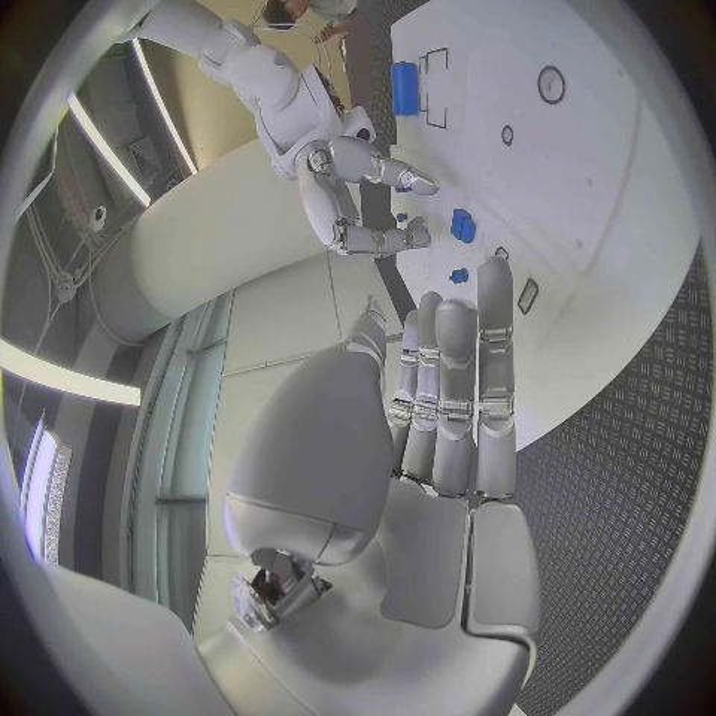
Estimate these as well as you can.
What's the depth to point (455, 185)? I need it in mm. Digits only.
171
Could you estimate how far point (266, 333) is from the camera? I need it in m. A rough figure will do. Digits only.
1.33
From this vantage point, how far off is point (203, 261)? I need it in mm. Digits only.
1146
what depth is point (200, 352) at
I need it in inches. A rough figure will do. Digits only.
67
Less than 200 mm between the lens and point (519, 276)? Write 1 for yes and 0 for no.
1
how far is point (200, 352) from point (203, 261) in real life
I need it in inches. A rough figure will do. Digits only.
36
